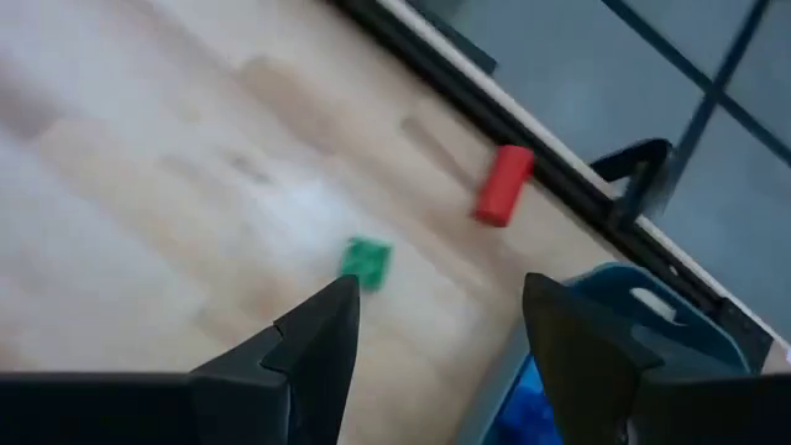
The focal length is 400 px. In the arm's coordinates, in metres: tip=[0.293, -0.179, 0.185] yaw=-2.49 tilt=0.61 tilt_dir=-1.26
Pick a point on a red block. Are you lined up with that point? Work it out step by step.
Red block: pixel (503, 186)
Spot straight below the gripper: (355, 303)
Error right in the image ≈ 0.108 m
Error up in the image ≈ 0.089 m
Image right, in the arm's axes = (cos(yaw), sin(yaw)) = (cos(-2.49), sin(-2.49)) = (-0.795, -0.606)
Image up, in the arm's axes = (-sin(yaw), cos(yaw)) = (0.606, -0.795)
Move = error right × image right + error up × image up = 0.108 × (-0.795, -0.606) + 0.089 × (0.606, -0.795) = (-0.032, -0.136) m
New position = tip + move = (0.293, -0.179) + (-0.032, -0.136) = (0.261, -0.315) m
Length of the move = √((-0.032)² + (-0.136)²) = 0.140 m
Lined up (within 0.02 m)? 0.140 ≥ 0.02, so no
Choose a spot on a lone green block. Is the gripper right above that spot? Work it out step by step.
Lone green block: pixel (367, 261)
Spot straight below the gripper: (355, 303)
Error right in the image ≈ 0.004 m
Error up in the image ≈ 0.028 m
Image right, in the arm's axes = (cos(yaw), sin(yaw)) = (cos(-2.49), sin(-2.49)) = (-0.795, -0.606)
Image up, in the arm's axes = (-sin(yaw), cos(yaw)) = (0.606, -0.795)
Move = error right × image right + error up × image up = 0.004 × (-0.795, -0.606) + 0.028 × (0.606, -0.795) = (0.014, -0.025) m
New position = tip + move = (0.293, -0.179) + (0.014, -0.025) = (0.307, -0.204) m
Length of the move = √(0.014² + (-0.025)²) = 0.029 m
Lined up (within 0.02 m)? 0.029 ≥ 0.02, so no
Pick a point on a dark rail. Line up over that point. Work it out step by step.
Dark rail: pixel (544, 161)
Spot straight below the gripper: (355, 303)
Error right in the image ≈ 0.150 m
Error up in the image ≈ 0.116 m
Image right, in the arm's axes = (cos(yaw), sin(yaw)) = (cos(-2.49), sin(-2.49)) = (-0.795, -0.606)
Image up, in the arm's axes = (-sin(yaw), cos(yaw)) = (0.606, -0.795)
Move = error right × image right + error up × image up = 0.150 × (-0.795, -0.606) + 0.116 × (0.606, -0.795) = (-0.049, -0.183) m
New position = tip + move = (0.293, -0.179) + (-0.049, -0.183) = (0.244, -0.362) m
Length of the move = √((-0.049)² + (-0.183)²) = 0.189 m
Lined up to begin with (within 0.02 m)? 0.189 ≥ 0.02, so no
